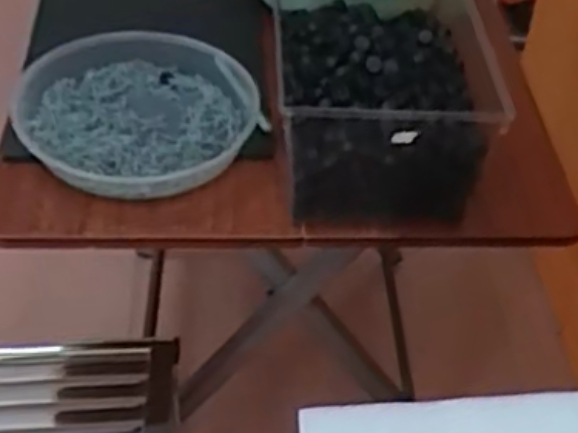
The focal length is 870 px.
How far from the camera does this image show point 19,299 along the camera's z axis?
1.711 m

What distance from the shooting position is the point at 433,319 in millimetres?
1560

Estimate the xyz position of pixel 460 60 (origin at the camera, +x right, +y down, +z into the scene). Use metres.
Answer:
(0.177, -0.162, 0.880)

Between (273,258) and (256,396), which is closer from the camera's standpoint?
(273,258)

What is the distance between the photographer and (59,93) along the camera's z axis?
0.943 m

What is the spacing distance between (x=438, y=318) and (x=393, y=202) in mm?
761

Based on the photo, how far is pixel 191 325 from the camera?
64.81 inches

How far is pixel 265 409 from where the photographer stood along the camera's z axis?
50.93 inches

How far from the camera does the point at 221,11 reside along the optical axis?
125.8 cm

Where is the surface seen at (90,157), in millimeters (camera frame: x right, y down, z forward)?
(-191, -58, 882)

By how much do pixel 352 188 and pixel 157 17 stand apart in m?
0.557

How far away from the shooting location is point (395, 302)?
5.228 feet

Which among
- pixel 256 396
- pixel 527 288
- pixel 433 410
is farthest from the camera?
pixel 527 288

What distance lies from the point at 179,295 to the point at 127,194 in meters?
0.814

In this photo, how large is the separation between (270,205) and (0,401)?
0.372 m

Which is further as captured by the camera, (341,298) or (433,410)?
(341,298)

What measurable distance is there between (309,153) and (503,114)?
0.576ft

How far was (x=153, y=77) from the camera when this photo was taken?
98.7 centimetres

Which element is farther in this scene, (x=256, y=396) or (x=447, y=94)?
(x=256, y=396)

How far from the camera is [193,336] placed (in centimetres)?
162.9

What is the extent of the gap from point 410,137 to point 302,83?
0.457 feet

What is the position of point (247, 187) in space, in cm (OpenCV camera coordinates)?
(-3.9, -2.9, 86.1)

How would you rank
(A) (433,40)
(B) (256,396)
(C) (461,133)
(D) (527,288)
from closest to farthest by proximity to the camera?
(C) (461,133) < (A) (433,40) < (B) (256,396) < (D) (527,288)
